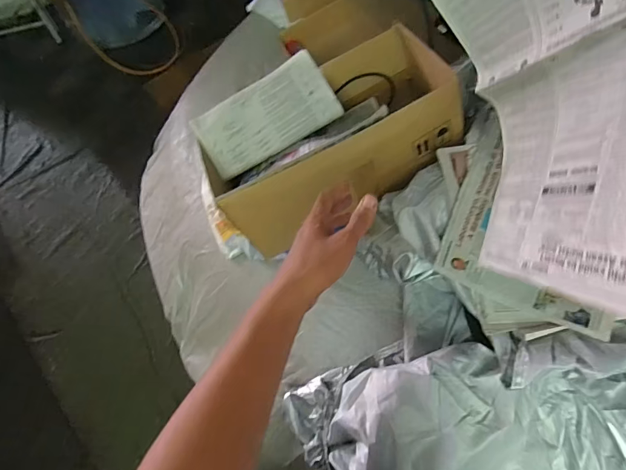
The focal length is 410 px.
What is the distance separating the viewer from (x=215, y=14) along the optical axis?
2370mm

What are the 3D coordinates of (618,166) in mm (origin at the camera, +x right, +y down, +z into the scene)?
(278, -63, 373)

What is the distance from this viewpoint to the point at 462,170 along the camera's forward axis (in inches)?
27.49

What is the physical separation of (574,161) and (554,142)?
6.2 cm

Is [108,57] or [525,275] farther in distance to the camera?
[108,57]

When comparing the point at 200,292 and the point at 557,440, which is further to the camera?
the point at 200,292

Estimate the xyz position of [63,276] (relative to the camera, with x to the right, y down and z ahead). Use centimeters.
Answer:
(-101.4, 16.8, 166.2)

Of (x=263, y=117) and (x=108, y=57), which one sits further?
(x=108, y=57)

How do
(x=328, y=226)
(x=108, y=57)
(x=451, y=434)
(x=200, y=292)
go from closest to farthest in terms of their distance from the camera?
(x=328, y=226)
(x=451, y=434)
(x=200, y=292)
(x=108, y=57)

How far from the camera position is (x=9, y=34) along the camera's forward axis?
7.259 feet

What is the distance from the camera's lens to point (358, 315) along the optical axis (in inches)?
33.15

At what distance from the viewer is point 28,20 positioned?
2.206 metres

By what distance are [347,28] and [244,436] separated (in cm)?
106.2

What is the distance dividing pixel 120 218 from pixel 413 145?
1.514 meters

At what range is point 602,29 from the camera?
397mm

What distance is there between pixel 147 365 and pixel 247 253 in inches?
36.60

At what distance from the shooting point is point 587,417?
2.340ft

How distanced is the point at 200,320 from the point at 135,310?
2.467ft

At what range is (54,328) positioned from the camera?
1543mm

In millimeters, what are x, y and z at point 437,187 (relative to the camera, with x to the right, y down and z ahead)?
(209, -80, 687)

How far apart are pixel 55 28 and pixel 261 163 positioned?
2.155m

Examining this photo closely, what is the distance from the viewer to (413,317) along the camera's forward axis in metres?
0.800

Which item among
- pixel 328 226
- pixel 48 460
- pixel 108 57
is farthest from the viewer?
pixel 108 57
